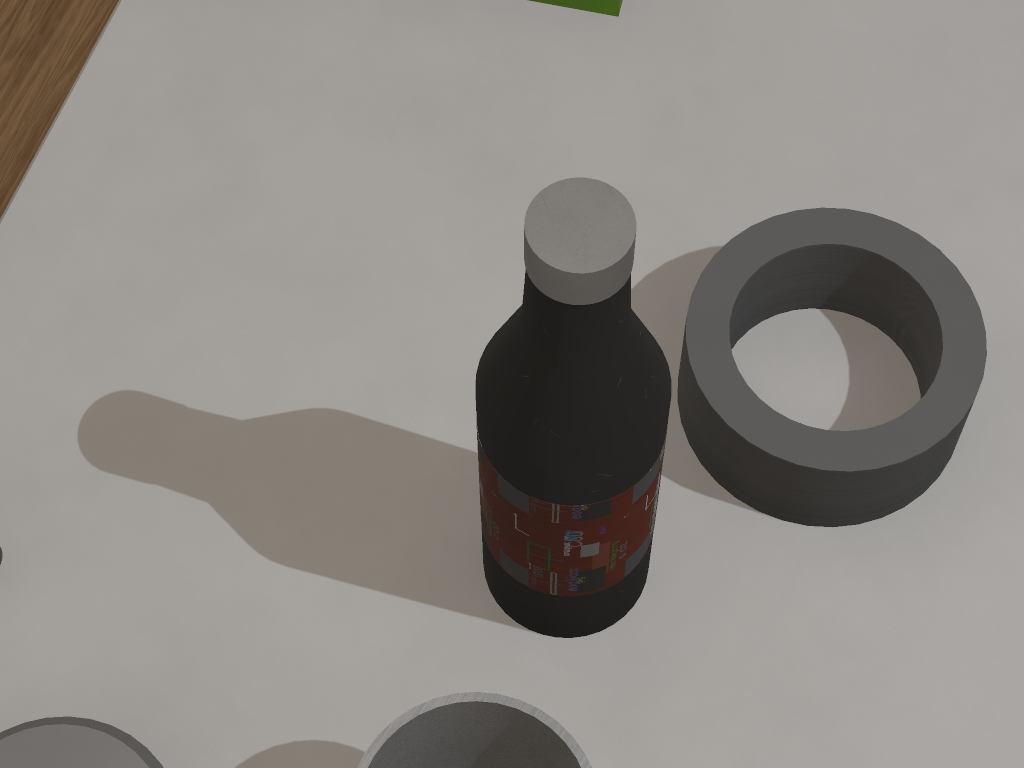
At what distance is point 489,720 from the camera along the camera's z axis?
0.673m

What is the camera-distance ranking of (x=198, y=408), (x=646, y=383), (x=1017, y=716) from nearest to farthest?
(x=646, y=383) → (x=1017, y=716) → (x=198, y=408)

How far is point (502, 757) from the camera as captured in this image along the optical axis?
2.272 ft

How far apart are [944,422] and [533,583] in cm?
15.5

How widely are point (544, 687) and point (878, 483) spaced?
0.137m

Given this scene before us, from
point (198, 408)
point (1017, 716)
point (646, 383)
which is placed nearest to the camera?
point (646, 383)

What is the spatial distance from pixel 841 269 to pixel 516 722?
0.757 feet

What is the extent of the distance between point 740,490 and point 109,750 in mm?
242

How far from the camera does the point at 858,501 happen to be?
0.766m

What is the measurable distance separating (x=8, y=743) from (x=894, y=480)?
0.316 m

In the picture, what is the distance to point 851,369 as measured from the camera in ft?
2.672

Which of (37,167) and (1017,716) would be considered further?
(37,167)

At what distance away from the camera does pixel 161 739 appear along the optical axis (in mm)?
749

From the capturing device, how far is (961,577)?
775 millimetres

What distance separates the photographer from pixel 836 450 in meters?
0.746

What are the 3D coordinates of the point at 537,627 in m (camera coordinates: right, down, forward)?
(0.009, 0.086, 0.762)

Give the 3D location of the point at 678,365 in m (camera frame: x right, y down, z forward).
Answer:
(0.063, -0.007, 0.816)

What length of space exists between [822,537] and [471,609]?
13.0cm

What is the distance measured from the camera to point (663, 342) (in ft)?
2.691

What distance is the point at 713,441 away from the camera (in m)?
0.772

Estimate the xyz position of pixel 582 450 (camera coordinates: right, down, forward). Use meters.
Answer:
(0.021, 0.020, 0.636)

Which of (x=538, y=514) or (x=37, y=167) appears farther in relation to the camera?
(x=37, y=167)

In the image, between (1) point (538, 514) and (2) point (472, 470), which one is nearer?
(1) point (538, 514)
